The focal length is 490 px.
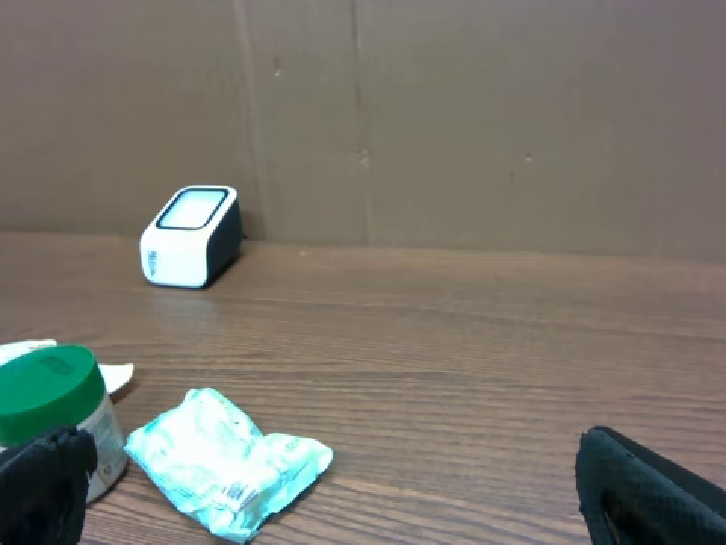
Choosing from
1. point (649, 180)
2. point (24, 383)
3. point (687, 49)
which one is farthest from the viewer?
point (649, 180)

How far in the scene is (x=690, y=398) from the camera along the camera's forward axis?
368 millimetres

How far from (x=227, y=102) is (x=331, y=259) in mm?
242

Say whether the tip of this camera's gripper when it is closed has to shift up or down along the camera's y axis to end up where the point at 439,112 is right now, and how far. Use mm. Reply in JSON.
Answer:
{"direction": "up", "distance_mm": 218}

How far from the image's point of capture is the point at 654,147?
53.1cm

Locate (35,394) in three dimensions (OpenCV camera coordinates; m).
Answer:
(-0.187, 0.070, 0.271)

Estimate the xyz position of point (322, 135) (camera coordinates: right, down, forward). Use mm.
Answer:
(-50, -170, 609)

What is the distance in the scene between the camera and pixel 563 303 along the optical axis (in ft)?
1.636

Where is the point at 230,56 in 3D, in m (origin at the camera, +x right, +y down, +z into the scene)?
(-0.163, -0.265, 0.593)

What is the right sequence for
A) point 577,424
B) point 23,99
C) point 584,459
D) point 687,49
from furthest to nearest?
point 23,99 > point 687,49 > point 577,424 > point 584,459

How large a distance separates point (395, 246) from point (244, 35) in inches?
12.50

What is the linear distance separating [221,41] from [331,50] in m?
0.141

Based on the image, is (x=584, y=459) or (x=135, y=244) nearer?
(x=584, y=459)

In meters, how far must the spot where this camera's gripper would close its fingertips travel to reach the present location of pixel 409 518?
0.224

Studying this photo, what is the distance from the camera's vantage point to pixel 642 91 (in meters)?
0.511

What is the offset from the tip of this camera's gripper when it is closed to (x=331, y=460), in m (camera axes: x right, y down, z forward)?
(-0.017, 0.092, 0.234)

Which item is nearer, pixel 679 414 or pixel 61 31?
pixel 679 414

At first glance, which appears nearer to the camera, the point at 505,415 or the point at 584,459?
the point at 584,459

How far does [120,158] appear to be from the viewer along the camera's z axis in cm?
69.7

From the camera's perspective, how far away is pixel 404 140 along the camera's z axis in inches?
23.15

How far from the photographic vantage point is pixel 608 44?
49.9 centimetres

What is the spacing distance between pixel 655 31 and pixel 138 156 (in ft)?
2.117

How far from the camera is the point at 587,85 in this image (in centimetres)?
52.0

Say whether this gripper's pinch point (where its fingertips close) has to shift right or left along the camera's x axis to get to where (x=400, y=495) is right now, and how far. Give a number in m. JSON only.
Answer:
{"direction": "right", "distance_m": 0.027}

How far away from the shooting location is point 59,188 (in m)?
0.751

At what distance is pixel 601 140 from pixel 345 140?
28.8 cm

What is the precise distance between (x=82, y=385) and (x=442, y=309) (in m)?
0.328
